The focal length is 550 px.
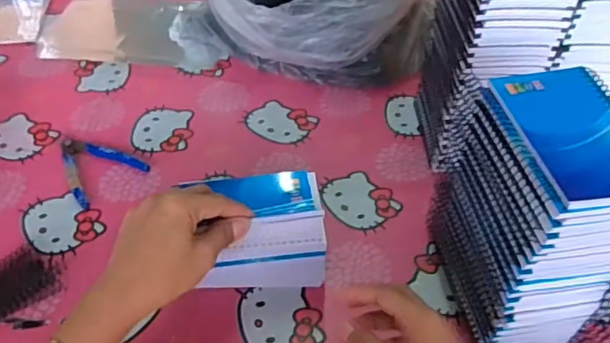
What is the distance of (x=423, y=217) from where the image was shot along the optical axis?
1.969ft

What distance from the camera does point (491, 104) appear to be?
41.9 cm

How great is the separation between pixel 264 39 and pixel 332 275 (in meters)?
0.335

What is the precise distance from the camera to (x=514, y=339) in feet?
1.624

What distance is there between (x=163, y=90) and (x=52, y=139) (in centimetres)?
15.4

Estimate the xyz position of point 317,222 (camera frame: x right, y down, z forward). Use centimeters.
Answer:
(1.1, 4.6, 49.7)

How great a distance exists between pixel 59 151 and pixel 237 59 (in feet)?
0.884

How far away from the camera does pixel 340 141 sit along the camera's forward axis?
687 mm

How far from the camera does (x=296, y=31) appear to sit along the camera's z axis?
0.703 meters

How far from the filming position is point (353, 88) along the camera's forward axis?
0.764 metres

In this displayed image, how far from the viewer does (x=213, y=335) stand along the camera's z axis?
1.659ft

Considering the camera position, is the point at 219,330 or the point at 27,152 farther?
the point at 27,152

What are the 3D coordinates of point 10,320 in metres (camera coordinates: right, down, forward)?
(-0.271, 0.137, 0.517)

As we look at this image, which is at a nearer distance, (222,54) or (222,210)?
(222,210)

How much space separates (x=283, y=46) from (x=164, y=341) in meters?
0.397

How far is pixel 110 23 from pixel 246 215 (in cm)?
61.6

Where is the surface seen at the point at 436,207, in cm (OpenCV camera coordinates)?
(13.5, 3.7, 56.2)

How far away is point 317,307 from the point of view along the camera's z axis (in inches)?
20.76

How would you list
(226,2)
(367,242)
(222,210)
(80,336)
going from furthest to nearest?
(226,2) → (367,242) → (222,210) → (80,336)

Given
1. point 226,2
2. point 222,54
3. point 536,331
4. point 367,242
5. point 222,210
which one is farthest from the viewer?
point 222,54

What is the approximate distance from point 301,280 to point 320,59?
0.311m

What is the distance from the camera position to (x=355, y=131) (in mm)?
700

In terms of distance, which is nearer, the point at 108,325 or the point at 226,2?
the point at 108,325
